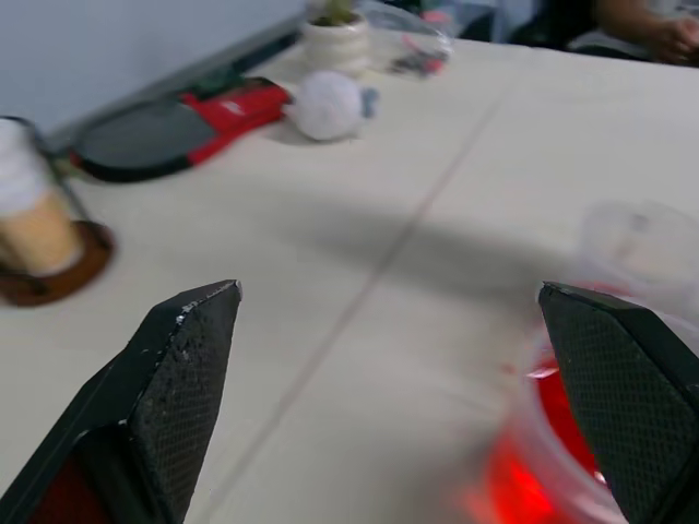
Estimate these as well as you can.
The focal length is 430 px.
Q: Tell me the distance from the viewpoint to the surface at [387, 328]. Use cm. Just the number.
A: 31.8
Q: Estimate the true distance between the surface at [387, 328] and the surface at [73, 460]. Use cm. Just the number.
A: 27.3
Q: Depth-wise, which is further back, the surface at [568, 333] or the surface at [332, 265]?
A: surface at [332, 265]
